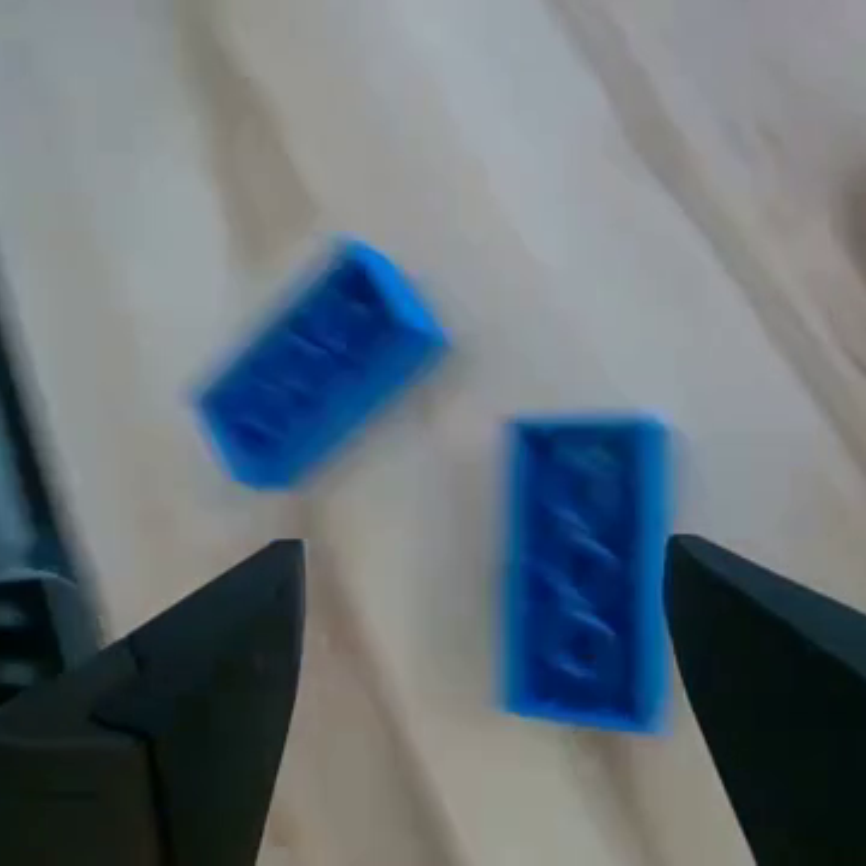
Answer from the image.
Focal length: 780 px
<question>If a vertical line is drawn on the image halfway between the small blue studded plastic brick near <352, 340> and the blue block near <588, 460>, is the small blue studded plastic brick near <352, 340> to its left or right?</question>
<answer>left</answer>
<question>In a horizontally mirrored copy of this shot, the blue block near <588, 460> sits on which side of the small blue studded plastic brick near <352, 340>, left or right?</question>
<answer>left</answer>
